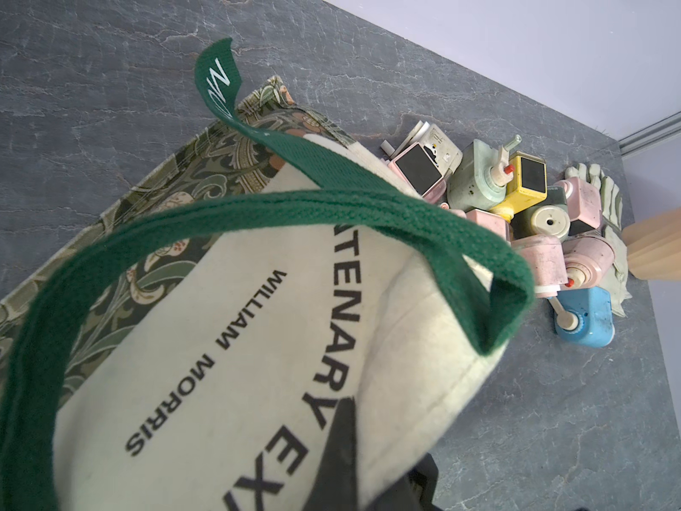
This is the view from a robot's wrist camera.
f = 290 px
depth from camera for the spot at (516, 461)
about 37.8 centimetres

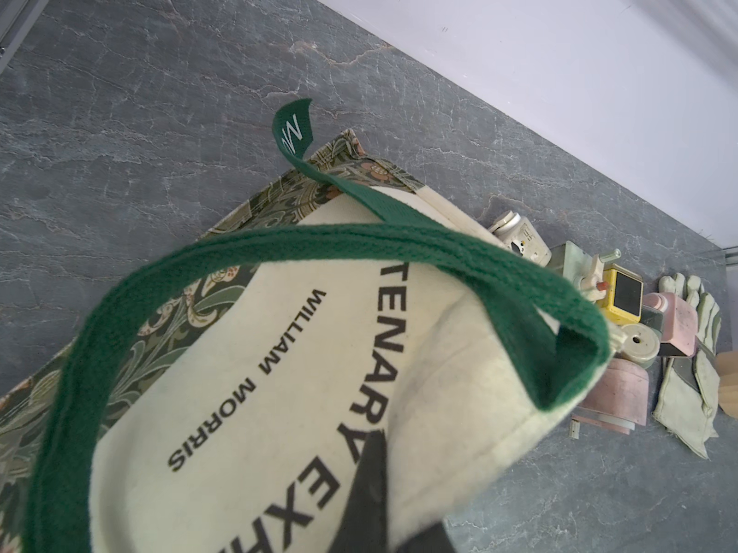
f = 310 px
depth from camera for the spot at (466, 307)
about 9.5 centimetres

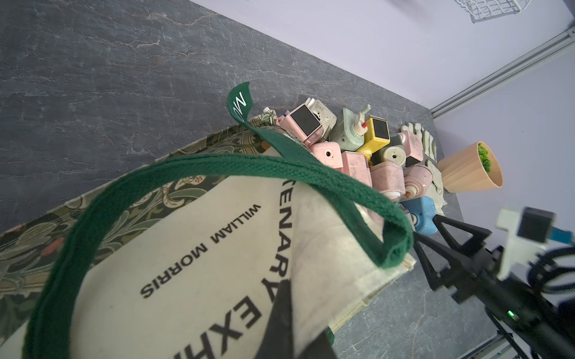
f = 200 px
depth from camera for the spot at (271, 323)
about 6.6 centimetres

